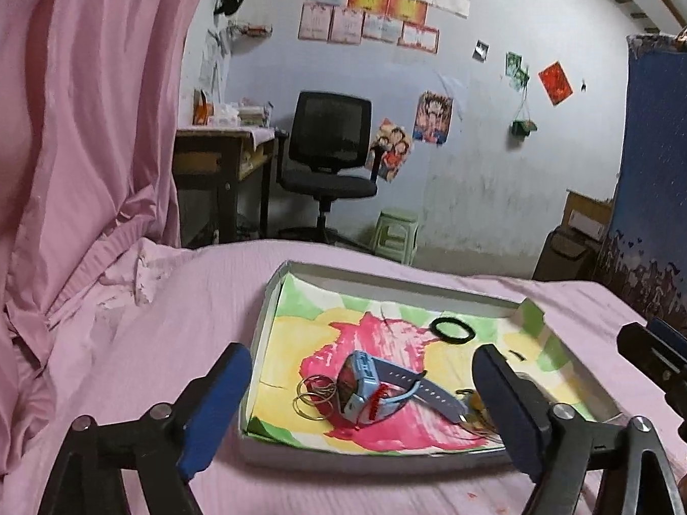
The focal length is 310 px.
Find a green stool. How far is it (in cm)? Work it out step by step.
Location: (393, 238)
Edge pixels: (375, 228), (416, 240)
Span in pixels = √((416 - 375)² + (240 - 228)²) = 43 px
Real span ≈ 26.1 cm
Distance from the camera = focal length · real span / span in pixels = 310 · 26.1 / 43 = 188.2 cm
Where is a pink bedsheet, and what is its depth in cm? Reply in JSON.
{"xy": [134, 352], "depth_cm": 20.6}
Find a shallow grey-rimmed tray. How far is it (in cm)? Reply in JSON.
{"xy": [258, 451], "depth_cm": 14.1}
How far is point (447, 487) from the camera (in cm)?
16.1
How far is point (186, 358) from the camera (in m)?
0.217
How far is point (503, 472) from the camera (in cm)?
17.5
